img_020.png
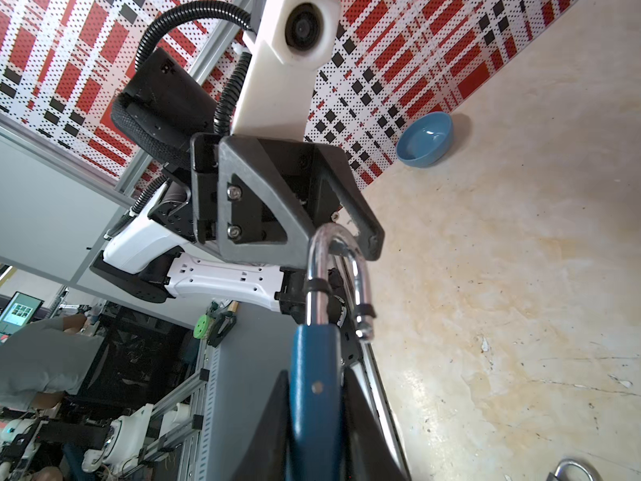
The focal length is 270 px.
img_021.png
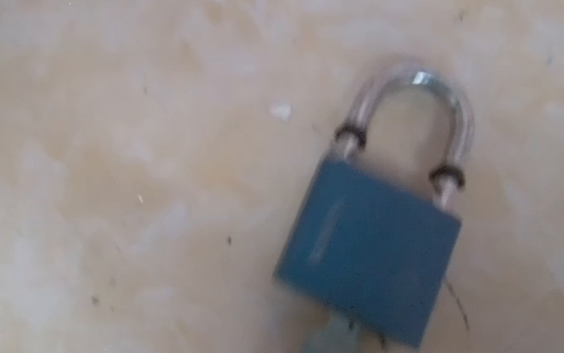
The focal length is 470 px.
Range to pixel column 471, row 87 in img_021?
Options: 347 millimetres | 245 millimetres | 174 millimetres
174 millimetres
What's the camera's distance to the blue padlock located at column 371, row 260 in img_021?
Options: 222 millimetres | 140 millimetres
140 millimetres
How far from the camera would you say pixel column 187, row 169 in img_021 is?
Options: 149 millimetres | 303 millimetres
149 millimetres
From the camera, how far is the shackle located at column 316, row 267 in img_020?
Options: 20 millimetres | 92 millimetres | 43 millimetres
92 millimetres
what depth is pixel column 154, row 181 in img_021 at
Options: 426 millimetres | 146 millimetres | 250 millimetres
146 millimetres
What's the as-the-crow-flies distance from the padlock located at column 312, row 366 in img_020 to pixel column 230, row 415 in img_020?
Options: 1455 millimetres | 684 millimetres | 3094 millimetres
684 millimetres
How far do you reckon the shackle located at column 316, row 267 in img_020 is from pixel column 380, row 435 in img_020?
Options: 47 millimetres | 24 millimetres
47 millimetres
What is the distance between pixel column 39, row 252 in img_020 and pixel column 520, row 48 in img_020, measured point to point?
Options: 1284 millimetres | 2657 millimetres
1284 millimetres
